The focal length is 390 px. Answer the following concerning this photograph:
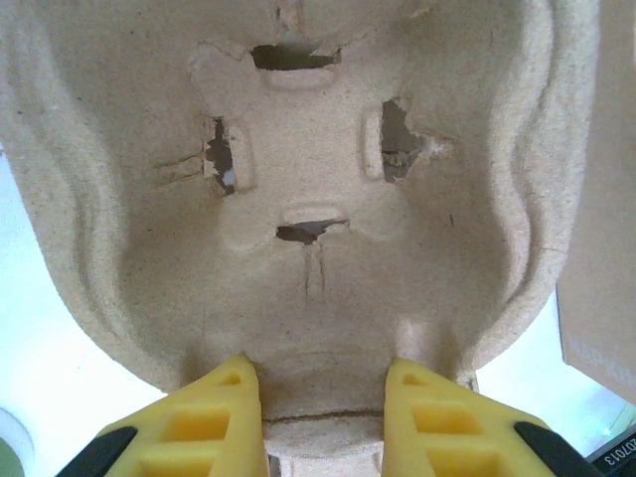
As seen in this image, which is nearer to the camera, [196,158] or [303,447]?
[303,447]

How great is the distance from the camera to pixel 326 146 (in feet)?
0.379

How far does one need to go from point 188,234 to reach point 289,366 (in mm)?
43

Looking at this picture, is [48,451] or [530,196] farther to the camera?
[48,451]

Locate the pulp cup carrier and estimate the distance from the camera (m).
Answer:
(318, 199), 0.120 m

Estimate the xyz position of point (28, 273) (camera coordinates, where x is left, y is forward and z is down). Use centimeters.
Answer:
(11.4, 15.2, 1.4)

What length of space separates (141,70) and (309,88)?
4.6 cm

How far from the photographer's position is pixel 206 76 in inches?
4.09

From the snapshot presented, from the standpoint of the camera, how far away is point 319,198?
0.394 ft

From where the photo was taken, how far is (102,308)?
0.080 metres

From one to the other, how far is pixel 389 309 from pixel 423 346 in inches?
0.45

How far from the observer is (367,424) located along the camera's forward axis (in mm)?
83

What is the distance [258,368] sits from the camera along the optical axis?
0.087 meters

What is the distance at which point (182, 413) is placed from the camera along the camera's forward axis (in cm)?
6.9

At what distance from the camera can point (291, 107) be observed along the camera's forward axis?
11.4 centimetres

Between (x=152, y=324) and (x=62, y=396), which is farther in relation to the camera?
(x=62, y=396)

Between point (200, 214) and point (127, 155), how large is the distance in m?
0.029

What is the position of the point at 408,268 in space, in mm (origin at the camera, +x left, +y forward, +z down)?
(-23, 101, 8)
